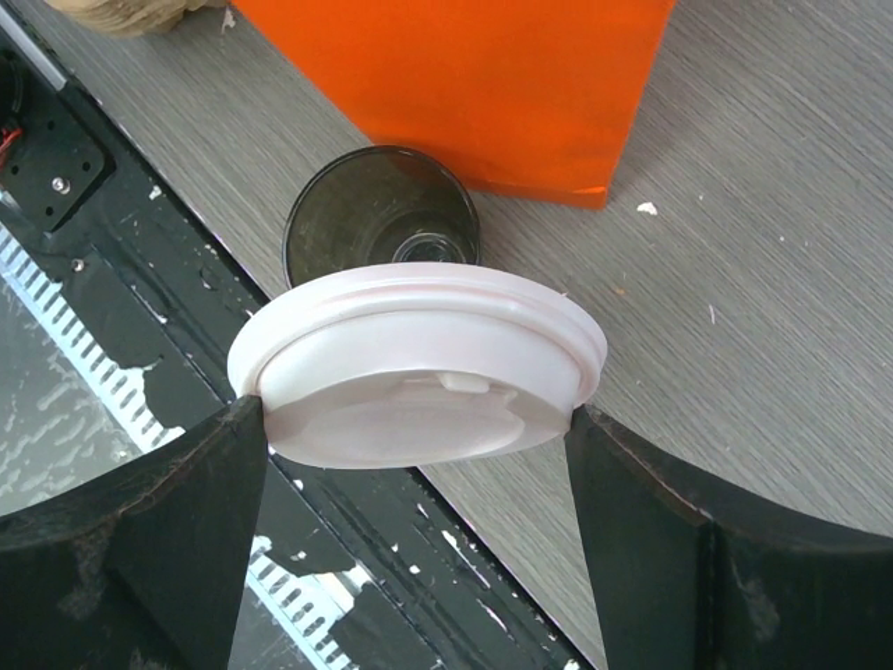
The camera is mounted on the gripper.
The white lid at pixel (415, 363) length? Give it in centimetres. 8.5 centimeters
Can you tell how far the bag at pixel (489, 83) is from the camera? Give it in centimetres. 19.3 centimeters
